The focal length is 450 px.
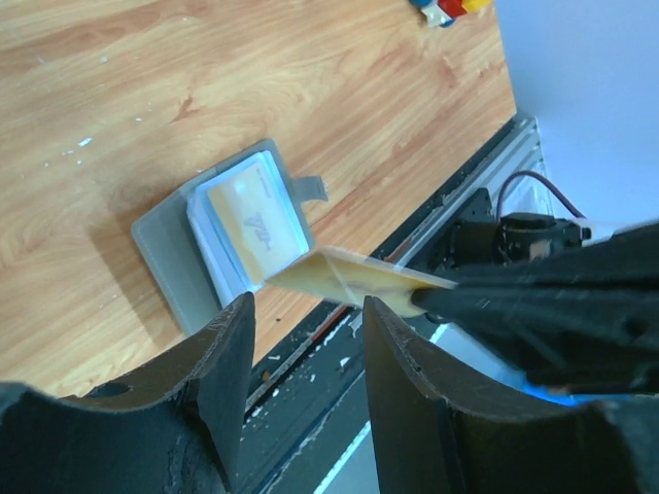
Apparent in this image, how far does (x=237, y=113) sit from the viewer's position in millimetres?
345

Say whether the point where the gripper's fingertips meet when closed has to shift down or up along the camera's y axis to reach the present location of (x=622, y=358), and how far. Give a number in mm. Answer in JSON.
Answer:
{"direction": "down", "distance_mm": 27}

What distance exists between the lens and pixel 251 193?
34.5cm

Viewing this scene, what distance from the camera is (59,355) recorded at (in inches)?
10.46

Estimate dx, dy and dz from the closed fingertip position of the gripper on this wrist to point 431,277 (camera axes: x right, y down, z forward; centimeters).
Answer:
(5.0, -0.6, 4.0)

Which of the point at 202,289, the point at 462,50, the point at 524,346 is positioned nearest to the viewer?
the point at 524,346

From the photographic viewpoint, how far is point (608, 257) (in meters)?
0.178

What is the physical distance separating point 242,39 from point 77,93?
0.135 metres

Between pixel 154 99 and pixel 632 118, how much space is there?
660 mm

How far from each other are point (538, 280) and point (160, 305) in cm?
24.2

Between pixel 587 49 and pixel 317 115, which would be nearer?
pixel 317 115

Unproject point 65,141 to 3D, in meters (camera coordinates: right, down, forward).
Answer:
(-0.160, -0.064, 0.262)

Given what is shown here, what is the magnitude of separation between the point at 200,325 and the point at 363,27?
1.068 ft

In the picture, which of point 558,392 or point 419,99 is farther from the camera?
point 419,99

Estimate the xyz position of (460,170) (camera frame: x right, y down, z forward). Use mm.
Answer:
(170, -100, 587)

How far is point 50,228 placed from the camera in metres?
0.259

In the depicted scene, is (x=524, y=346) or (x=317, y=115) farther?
(x=317, y=115)

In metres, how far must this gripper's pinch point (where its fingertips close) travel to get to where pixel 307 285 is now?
0.044

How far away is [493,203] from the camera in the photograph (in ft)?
2.126

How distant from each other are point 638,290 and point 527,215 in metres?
0.333

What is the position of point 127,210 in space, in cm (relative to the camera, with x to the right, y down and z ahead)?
(-13.5, -2.4, 29.0)

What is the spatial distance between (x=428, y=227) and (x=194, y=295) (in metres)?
0.315

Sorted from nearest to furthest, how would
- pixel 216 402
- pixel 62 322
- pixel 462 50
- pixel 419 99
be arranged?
1. pixel 216 402
2. pixel 62 322
3. pixel 419 99
4. pixel 462 50

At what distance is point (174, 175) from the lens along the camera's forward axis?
31.2cm

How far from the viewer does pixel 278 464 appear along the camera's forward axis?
39.2 cm

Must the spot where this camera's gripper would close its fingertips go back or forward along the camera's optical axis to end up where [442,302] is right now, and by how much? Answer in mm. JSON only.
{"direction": "forward", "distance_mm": 37}

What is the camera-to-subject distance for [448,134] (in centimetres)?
55.7
